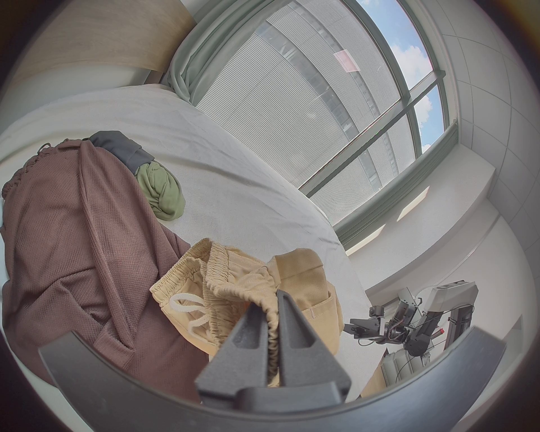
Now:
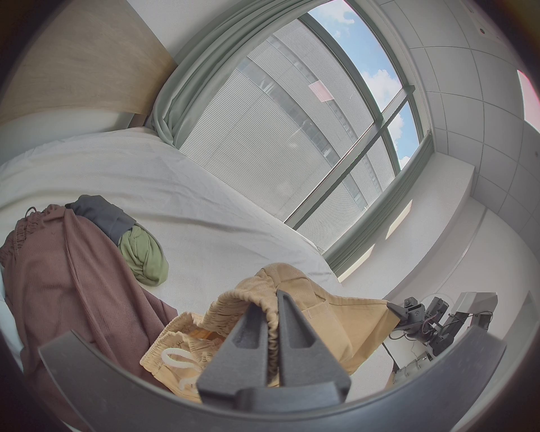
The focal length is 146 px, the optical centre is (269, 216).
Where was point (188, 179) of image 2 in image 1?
[205, 132]
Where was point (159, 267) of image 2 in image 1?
[176, 200]
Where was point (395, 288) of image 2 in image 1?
[399, 271]
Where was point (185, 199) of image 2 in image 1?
[203, 149]
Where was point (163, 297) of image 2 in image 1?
[177, 231]
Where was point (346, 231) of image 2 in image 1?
[359, 207]
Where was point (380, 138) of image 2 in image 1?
[404, 116]
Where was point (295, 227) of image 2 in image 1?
[308, 195]
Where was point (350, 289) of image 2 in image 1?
[356, 264]
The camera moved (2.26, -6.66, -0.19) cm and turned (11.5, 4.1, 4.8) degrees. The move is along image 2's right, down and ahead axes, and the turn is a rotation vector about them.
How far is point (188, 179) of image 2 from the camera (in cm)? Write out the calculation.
In image 1: (205, 132)
Lens distortion: too large to triangulate
Depth ≈ 67.3 cm
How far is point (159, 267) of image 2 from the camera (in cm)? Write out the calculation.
In image 1: (176, 200)
Lens distortion: too large to triangulate
Depth ≈ 23.9 cm
